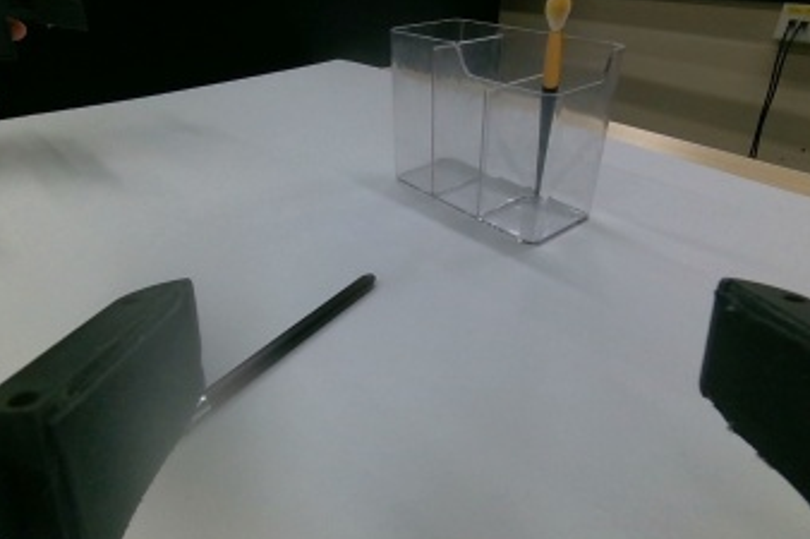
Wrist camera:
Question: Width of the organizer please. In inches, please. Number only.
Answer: 5.2

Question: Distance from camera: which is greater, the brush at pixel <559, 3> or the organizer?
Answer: organizer

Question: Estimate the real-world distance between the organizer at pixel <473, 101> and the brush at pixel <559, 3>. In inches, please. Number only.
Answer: 3.3

